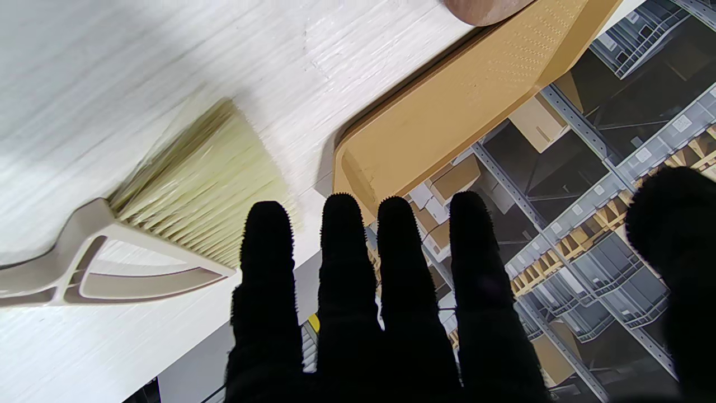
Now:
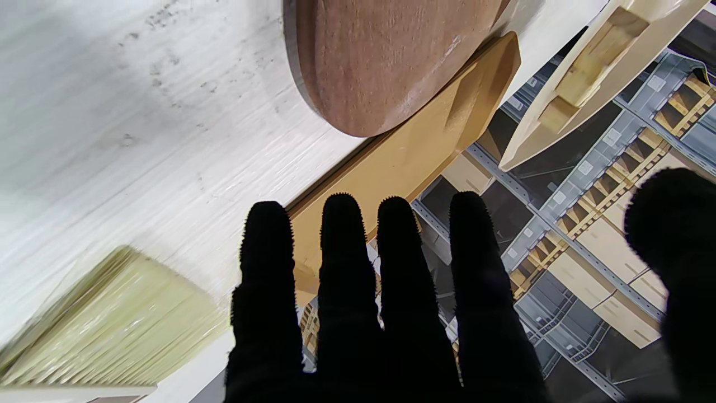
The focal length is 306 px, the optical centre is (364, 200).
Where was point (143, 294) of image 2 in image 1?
[234, 165]
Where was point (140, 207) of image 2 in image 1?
[249, 52]
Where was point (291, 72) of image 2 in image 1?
out of view
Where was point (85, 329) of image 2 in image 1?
[184, 186]
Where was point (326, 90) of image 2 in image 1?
out of view
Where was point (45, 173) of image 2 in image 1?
out of view
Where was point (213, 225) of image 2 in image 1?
[304, 103]
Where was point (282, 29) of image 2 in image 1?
out of view
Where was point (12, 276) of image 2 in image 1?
[132, 99]
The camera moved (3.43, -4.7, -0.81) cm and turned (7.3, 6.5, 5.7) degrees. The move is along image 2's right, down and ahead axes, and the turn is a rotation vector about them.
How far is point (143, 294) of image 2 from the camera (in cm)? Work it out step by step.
In image 1: (234, 165)
Lens distortion: small
With the camera's turn undone = (234, 165) rotated by (-7.3, -6.5, -5.7) degrees = (190, 219)
Parallax in y = 219 - 294 = -75 px
Pixels from centre = 219 - 200 = 19 px
Depth = (focal length * move down - pixels from centre * move ahead) / parallax = (306 * (-4.7) - 19 * (-0.81)) / (-75) = (-1438.2 - (-15.39)) / (-75) = -1422.81 / (-75) = 19.0 cm
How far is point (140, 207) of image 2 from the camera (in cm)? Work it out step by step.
In image 1: (249, 52)
Lens distortion: small
With the camera's turn undone = (249, 52) rotated by (-7.3, -6.5, -5.7) degrees = (202, 105)
Parallax in y = 105 - 207 = -102 px
Pixels from centre = 105 - 200 = -95 px
Depth = (focal length * move down - pixels from centre * move ahead) / parallax = (306 * (-4.7) - (-95) * (-0.81)) / (-102) = (-1438.2 - 76.95) / (-102) = -1515.15 / (-102) = 14.9 cm
